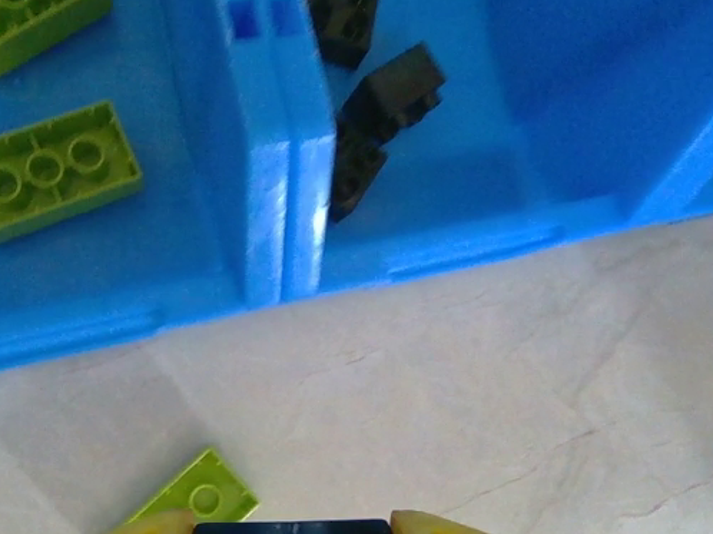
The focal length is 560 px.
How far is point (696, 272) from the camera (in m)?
0.292
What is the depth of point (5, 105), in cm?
22.5
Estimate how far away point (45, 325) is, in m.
0.176
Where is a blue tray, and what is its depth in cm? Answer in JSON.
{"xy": [593, 112], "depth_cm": 22.2}
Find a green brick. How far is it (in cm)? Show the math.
Location: (25, 181)
Edges: (28, 127), (59, 221)
Apparent span = √((59 - 28)² + (221 - 127)²) = 99 px
Actual span ≈ 3.5 cm
Depth = focal length · actual span / apparent span = 560 · 3.5 / 99 = 19.8 cm
